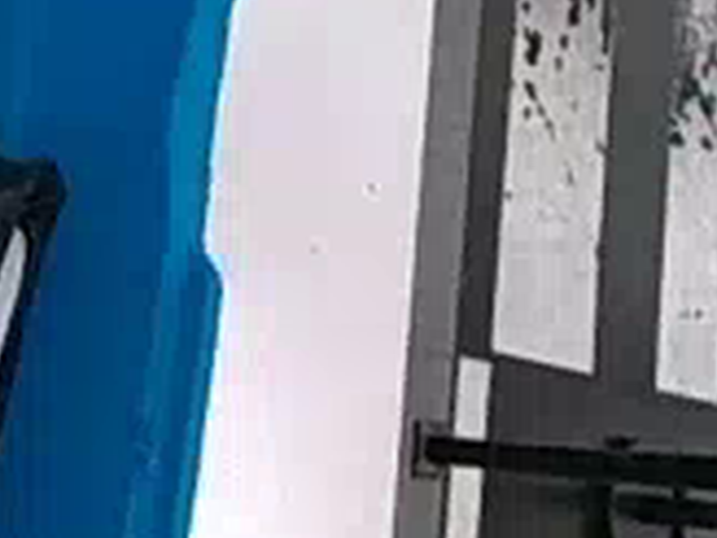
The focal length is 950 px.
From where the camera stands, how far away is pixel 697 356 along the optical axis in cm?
263.2

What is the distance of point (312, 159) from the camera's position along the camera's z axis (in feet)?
1.280

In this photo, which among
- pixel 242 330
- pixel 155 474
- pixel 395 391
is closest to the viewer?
pixel 155 474

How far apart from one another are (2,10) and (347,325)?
0.189m

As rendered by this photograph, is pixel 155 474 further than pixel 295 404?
No

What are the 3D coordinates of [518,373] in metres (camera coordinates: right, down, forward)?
(0.309, 0.215, 1.958)

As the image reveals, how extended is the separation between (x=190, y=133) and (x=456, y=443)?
58.59 inches

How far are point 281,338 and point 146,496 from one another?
0.143 metres

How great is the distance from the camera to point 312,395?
0.382m

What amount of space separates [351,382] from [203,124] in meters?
0.173

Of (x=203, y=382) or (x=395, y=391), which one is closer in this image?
(x=203, y=382)

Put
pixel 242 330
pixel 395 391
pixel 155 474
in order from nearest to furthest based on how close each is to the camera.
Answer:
pixel 155 474
pixel 242 330
pixel 395 391

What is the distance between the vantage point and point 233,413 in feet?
1.140

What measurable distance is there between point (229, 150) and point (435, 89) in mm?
1480

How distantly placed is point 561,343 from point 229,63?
182.4 centimetres

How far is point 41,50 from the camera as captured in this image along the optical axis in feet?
0.918

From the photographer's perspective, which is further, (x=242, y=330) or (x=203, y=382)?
(x=242, y=330)

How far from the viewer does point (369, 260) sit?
41.5cm

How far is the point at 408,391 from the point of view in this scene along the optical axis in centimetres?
168.6

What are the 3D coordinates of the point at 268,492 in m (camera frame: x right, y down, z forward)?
(-0.035, 0.086, 0.359)

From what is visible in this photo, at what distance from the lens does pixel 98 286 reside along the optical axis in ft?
0.815

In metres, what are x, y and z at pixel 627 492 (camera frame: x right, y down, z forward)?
(0.606, 0.518, 2.254)

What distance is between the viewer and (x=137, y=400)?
23.5 cm
